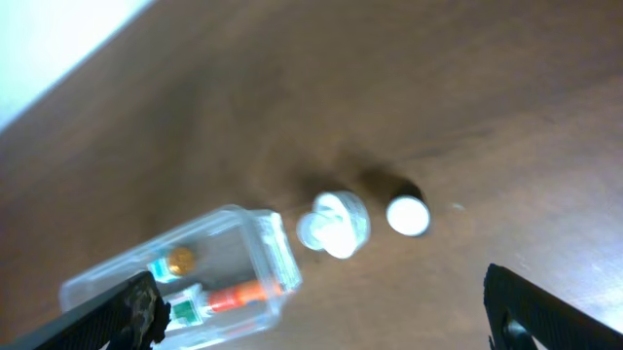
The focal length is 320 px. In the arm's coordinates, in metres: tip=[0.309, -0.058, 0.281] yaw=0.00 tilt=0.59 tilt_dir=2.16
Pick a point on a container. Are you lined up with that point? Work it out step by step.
Container: pixel (235, 238)
Going straight down, the gripper lands at: (397, 216)
Error right in the picture: about -0.221 m
Error up in the picture: about -0.040 m
Picture right, in the arm's axes = (cos(yaw), sin(yaw)) = (cos(0.00), sin(0.00)) = (1.000, 0.000)
Picture up, in the arm's axes = (-sin(yaw), cos(yaw)) = (0.000, 1.000)
Move = error right * picture right + error up * picture up = -0.221 * (1.000, 0.000) + (-0.040) * (0.000, 1.000) = (-0.221, -0.040) m
New position = tip + move = (0.309, -0.058) + (-0.221, -0.040) = (0.088, -0.098) m
Length of the move = sqrt((-0.221)^2 + (-0.040)^2) = 0.225 m
Lined up (within 0.02 m)? 0.225 >= 0.02, so no
